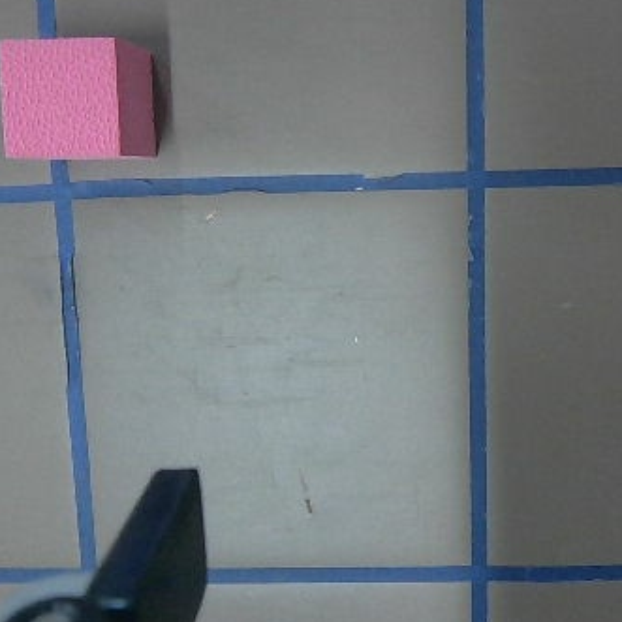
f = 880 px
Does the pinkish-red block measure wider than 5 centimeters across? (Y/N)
Y
